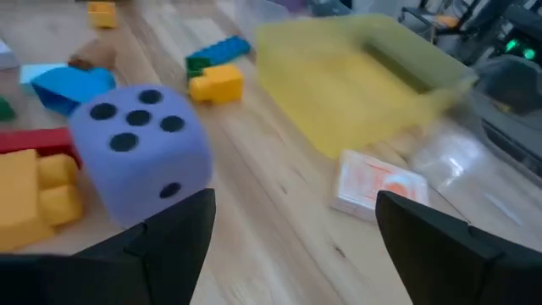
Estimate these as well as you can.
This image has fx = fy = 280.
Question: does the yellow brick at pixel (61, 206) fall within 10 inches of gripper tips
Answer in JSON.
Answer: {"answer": true}

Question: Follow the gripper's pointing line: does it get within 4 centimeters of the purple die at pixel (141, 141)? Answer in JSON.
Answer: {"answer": false}

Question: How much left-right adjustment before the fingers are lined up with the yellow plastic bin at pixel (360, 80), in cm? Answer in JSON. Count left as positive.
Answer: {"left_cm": -13}

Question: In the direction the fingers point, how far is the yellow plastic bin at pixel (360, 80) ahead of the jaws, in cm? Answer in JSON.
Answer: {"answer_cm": 34}

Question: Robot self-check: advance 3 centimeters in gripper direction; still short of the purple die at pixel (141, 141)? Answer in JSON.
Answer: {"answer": true}

